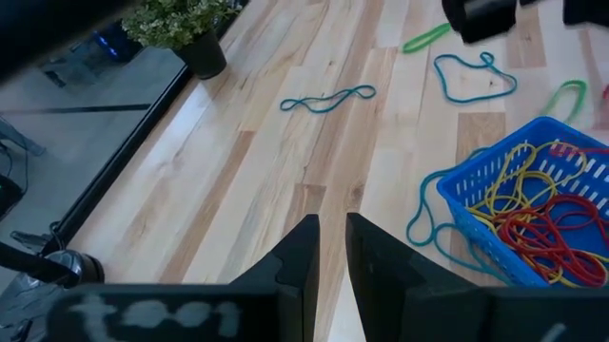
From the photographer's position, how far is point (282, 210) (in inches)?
13.83

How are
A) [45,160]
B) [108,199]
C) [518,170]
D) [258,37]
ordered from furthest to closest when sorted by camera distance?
1. [45,160]
2. [258,37]
3. [108,199]
4. [518,170]

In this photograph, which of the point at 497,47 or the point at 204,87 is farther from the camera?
the point at 204,87

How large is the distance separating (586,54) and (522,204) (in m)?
0.226

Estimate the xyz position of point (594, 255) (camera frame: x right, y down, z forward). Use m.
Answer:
(0.213, 0.060, 0.227)

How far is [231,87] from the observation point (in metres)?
0.546

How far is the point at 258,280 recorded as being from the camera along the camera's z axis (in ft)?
0.201

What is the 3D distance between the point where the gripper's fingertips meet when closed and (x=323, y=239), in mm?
209

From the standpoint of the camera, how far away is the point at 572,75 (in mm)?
336

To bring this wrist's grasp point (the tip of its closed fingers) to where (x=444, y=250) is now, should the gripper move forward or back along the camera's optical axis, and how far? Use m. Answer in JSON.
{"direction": "forward", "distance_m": 0.160}

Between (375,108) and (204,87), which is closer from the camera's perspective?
(375,108)

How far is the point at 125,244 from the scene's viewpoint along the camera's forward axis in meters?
0.396

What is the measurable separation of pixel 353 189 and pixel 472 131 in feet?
0.471

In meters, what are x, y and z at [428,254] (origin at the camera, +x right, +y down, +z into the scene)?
(0.108, 0.071, 0.272)

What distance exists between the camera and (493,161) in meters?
0.253

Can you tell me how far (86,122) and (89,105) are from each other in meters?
0.272

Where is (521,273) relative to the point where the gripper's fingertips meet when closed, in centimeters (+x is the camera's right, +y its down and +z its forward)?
(13.0, 4.5, 8.9)

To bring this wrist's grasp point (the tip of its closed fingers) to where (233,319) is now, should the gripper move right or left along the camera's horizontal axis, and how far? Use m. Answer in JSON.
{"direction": "left", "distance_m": 0.019}

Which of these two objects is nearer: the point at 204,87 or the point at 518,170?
the point at 518,170

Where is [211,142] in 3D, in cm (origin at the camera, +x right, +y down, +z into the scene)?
(-14.4, -4.8, 46.8)

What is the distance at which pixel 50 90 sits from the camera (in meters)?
3.420

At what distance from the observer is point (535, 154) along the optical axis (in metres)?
0.261

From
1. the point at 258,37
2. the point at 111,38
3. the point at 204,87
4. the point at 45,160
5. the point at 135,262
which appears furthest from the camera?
the point at 111,38

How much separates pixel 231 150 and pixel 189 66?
24.2cm

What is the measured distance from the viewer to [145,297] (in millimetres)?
35

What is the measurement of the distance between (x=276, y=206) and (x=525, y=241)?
23.9 centimetres

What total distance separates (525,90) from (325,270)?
0.978ft
